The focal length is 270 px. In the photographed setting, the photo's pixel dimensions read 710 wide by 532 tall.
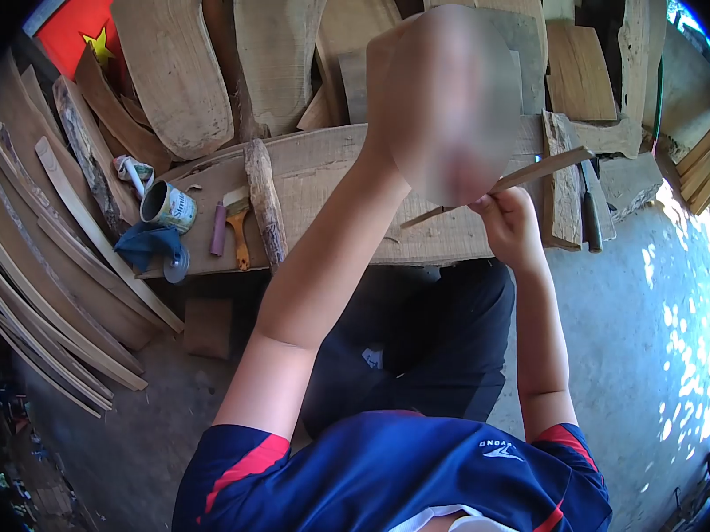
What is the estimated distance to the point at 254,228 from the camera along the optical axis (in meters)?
0.543

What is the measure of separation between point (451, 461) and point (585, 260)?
0.909 meters

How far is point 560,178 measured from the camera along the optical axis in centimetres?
42.2

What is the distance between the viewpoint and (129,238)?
475mm

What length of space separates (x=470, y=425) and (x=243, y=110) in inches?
32.08

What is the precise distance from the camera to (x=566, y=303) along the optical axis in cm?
67.4

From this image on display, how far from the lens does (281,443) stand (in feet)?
0.622

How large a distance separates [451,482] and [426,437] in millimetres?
72

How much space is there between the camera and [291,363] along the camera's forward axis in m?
0.249

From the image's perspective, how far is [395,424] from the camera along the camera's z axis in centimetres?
26.9

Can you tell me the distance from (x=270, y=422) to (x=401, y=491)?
0.125 meters

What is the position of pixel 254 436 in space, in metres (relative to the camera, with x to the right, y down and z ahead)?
(-0.080, 0.134, 0.173)

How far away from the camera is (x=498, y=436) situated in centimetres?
23.0

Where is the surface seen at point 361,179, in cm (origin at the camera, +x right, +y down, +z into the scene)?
(0.4, -5.6, 17.0)

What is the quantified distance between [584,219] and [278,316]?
2.044 feet

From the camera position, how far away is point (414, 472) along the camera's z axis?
0.188 meters

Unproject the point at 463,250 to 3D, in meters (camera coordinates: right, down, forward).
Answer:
(0.198, -0.029, 0.472)
